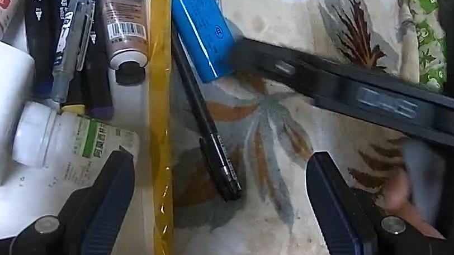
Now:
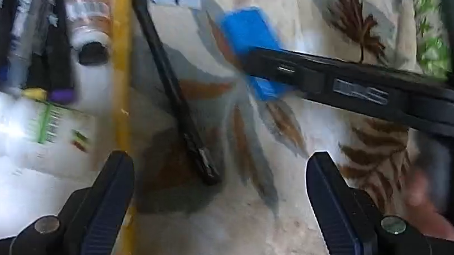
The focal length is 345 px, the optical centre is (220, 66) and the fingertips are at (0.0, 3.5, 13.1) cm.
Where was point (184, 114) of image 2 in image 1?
[211, 134]
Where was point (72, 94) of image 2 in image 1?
[111, 110]
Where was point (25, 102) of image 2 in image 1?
[69, 117]
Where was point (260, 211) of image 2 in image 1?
[276, 226]
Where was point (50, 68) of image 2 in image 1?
[89, 84]
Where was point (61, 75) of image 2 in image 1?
[100, 92]
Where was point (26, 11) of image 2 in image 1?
[68, 27]
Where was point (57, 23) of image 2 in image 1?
[95, 40]
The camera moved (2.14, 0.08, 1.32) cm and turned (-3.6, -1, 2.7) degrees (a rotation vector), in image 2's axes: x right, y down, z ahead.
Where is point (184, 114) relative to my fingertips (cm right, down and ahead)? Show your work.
In image 1: (211, 134)
Lens distortion: small
Without the rotation = (211, 134) rotated by (3.6, 1, -2.7) degrees = (220, 112)
Shift in x = 220 - 184 = 36 px
Pixels from centre = 220 - 220 = 0 px
Depth = (focal length × move right - pixels from centre × move ahead) / shift = (345 × 2.14 - 0 × 1.32) / 36 = (738.3 - 0) / 36 = 738.3 / 36 = 20.5 cm
Right of the camera = (x - centre x) × depth / focal length = (184 - 220) × 20.5 / 345 = -2.1 cm
Down from the camera = (y - centre y) × depth / focal length = (114 - 66) × 20.5 / 345 = 2.9 cm
Offset = (right, down, depth) - fingertips = (-2.1, 2.9, 20.5) - (0.0, 3.5, 13.1) = (-2.1, -0.6, 7.4) cm
If I closed now, would that point be between the fingertips? no
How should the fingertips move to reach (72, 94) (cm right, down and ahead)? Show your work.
In image 1: (111, 110)
Lens distortion: too large to triangulate
Depth by eye ≈ 16.5 cm
Right of the camera ≈ -7.6 cm
Down from the camera ≈ 1.4 cm
Offset = (right, down, depth) - fingertips = (-7.6, 1.4, 16.5) - (0.0, 3.5, 13.1) = (-7.6, -2.1, 3.4) cm
If I closed now, would that point be between the fingertips? no
